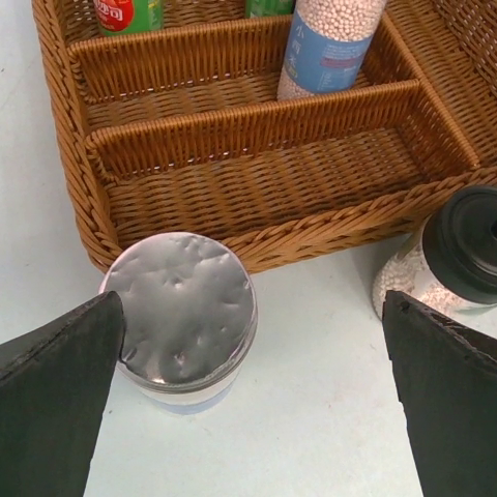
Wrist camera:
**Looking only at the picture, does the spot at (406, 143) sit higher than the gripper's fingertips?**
Yes.

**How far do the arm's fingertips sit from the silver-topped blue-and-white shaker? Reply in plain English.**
It measures 2.7 centimeters.

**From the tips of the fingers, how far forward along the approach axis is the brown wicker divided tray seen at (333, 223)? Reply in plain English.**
10.9 centimeters forward.

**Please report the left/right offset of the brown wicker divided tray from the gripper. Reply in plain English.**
Probably 5.0 centimeters right.

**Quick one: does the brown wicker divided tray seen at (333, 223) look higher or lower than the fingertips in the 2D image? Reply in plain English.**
In the 2D image, the brown wicker divided tray seen at (333, 223) appears higher than the fingertips.

